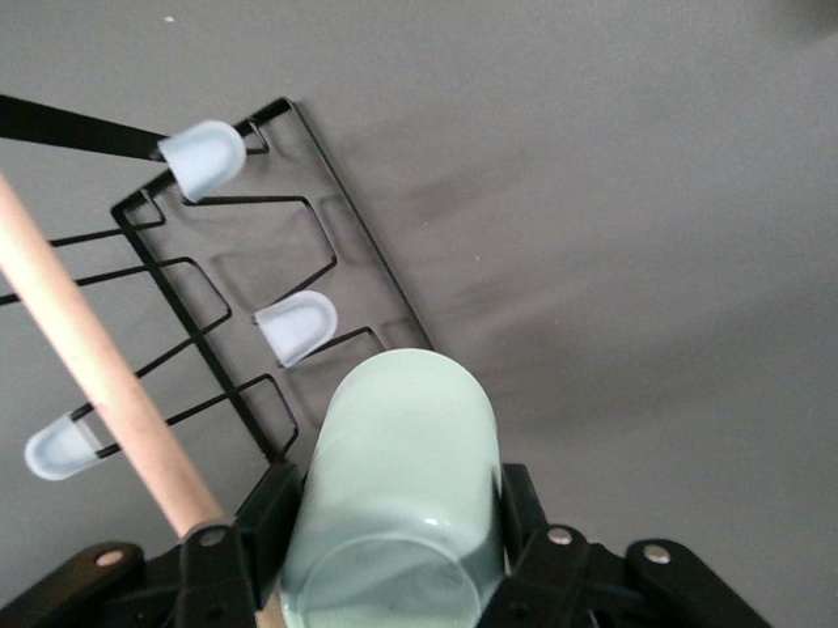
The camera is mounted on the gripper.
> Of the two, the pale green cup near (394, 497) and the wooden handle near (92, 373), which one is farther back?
Farther: the wooden handle
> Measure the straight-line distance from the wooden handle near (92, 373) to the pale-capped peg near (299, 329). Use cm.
It's about 6.3 cm.
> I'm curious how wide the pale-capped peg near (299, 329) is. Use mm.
About 27 mm.
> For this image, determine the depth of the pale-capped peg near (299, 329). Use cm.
Depth: 17.3 cm.
